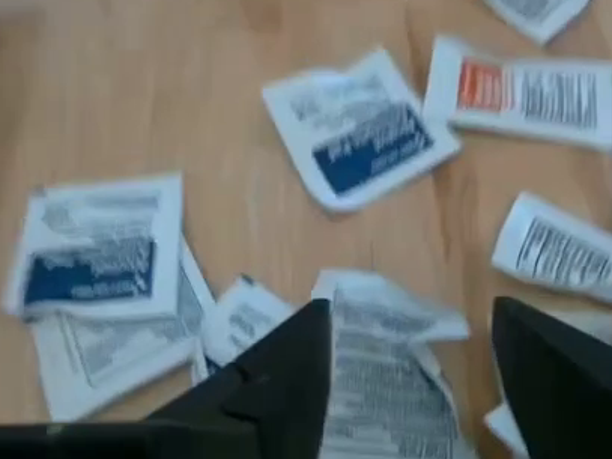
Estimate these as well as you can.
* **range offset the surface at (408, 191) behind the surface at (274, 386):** 8.5 centimetres
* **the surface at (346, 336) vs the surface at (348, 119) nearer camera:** The surface at (346, 336)
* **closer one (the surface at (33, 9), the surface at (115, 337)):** The surface at (115, 337)
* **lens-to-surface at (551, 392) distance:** 7.5 centimetres
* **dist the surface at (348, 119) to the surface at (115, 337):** 9.8 centimetres
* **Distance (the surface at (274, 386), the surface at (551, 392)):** 4.5 centimetres
